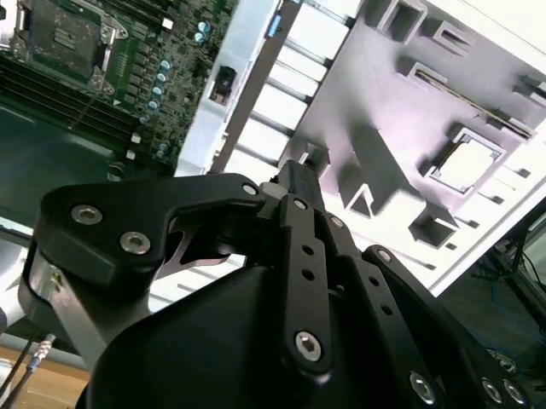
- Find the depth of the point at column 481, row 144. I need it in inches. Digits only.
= 13.4
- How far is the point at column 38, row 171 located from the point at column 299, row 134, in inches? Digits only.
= 9.8
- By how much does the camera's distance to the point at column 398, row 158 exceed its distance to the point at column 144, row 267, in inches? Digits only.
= 11.7
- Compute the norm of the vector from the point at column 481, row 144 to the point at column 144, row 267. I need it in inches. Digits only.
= 14.5
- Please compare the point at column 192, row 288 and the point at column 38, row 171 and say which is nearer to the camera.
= point at column 38, row 171
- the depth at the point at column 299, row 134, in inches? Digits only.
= 14.1
